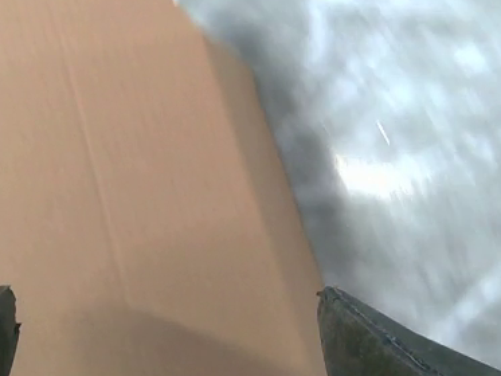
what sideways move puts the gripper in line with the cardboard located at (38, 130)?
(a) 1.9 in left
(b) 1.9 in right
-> (a) 1.9 in left
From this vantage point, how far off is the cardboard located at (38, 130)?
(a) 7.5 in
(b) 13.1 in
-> (a) 7.5 in
